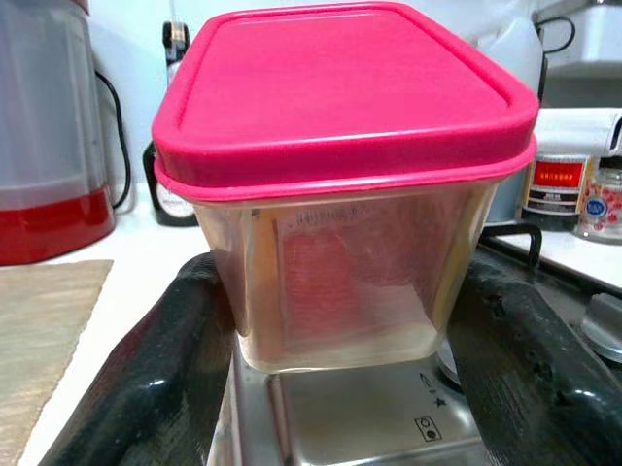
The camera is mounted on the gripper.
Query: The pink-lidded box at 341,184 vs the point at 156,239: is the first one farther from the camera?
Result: no
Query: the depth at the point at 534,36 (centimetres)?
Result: about 46.1 cm
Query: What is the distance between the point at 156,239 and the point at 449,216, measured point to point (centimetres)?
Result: about 44.3 cm
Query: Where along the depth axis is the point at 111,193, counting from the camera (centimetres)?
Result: about 54.7 cm
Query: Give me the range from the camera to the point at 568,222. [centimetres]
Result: about 47.4 cm
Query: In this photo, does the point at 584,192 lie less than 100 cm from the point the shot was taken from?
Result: yes
